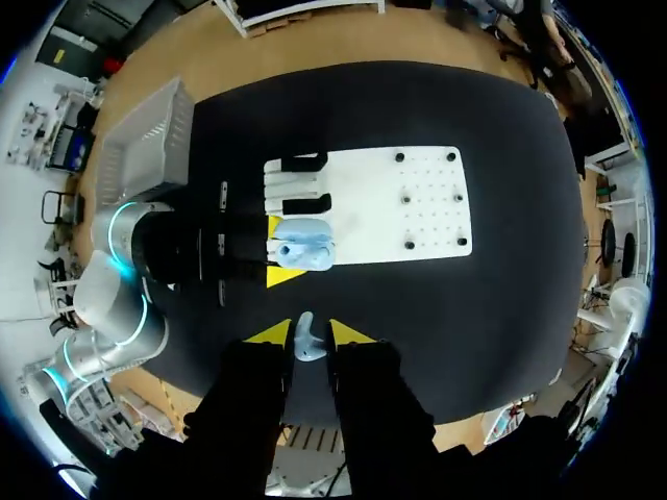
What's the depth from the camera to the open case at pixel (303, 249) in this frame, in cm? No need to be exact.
approx. 18 centimetres
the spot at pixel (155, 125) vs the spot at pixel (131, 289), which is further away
the spot at pixel (155, 125)
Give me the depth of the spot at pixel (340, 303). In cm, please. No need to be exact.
approx. 30 centimetres
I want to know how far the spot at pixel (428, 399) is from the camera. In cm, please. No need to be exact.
approx. 28 centimetres
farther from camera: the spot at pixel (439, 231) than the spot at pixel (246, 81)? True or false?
false
